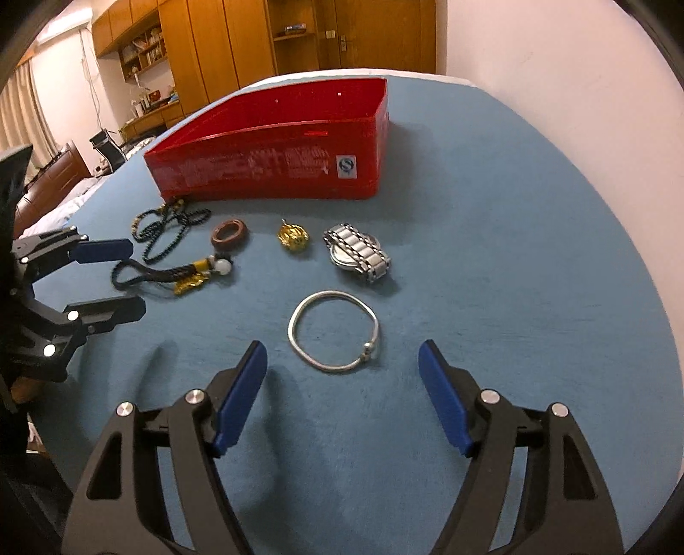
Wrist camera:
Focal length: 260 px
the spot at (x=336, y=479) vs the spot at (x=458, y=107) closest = The spot at (x=336, y=479)
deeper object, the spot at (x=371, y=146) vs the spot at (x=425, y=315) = The spot at (x=371, y=146)
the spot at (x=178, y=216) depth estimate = 210 millimetres
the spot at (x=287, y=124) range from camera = 163 millimetres
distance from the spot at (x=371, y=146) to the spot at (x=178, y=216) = 185 millimetres
